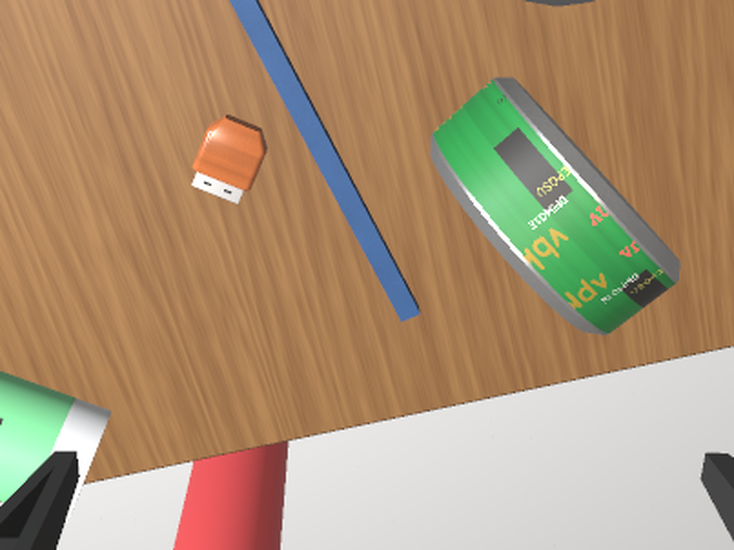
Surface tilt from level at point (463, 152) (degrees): 66
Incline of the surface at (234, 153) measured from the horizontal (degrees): 0
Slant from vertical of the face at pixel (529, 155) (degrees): 46
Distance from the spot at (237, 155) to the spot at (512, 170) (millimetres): 107
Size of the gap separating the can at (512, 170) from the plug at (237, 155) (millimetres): 61
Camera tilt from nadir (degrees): 26
